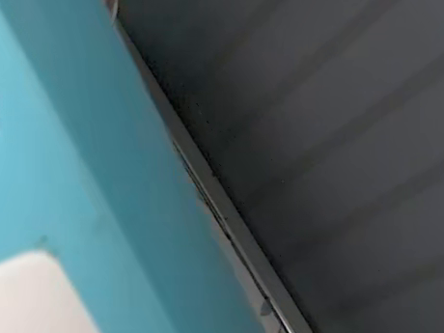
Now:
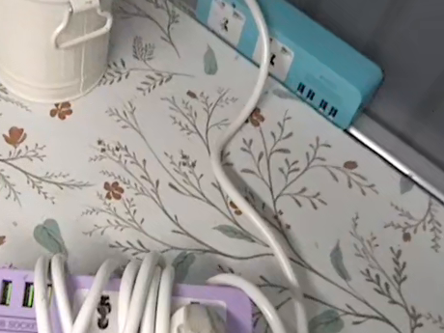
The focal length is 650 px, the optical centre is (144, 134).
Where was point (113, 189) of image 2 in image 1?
hidden
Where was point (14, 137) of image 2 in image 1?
out of view
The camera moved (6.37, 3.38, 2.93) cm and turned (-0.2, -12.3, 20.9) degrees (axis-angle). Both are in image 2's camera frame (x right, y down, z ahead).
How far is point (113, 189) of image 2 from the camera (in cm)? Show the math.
In image 1: hidden, so can't triangulate
Depth: about 44.9 cm
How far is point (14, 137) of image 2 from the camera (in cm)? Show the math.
In image 1: out of view, so can't triangulate
Depth: about 46.3 cm
